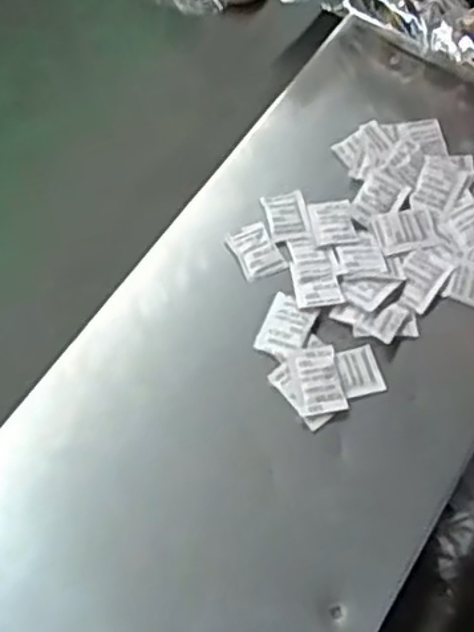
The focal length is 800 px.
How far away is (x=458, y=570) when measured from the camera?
3.603 feet

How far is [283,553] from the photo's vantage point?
0.46m

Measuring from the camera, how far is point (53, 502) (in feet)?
1.51

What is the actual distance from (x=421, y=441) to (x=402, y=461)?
1.7 centimetres

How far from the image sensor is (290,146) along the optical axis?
23.02 inches

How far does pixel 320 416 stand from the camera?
488 mm

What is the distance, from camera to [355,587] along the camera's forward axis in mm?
450

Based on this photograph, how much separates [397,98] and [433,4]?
0.275ft

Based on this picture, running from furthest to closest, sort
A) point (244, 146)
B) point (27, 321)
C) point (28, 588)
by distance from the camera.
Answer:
point (244, 146) → point (27, 321) → point (28, 588)

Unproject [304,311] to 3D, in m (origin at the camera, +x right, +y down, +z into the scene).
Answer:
(0.043, -0.003, 0.514)

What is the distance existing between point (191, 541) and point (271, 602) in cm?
5.3

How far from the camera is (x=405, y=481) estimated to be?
1.556 feet

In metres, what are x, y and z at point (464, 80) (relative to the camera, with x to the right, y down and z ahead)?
(0.173, -0.180, 0.611)

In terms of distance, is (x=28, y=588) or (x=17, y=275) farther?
(x=17, y=275)

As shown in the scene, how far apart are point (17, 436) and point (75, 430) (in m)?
0.03

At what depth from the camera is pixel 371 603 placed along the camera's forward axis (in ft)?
1.47

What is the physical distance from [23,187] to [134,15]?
196 millimetres

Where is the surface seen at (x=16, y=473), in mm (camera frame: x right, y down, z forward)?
(-126, 89, 462)

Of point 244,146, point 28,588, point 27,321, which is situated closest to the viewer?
point 28,588

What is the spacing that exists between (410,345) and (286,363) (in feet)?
0.26

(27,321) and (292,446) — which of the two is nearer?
(292,446)

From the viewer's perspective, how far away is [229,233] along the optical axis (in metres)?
0.55

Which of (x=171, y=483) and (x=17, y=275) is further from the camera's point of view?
(x=17, y=275)
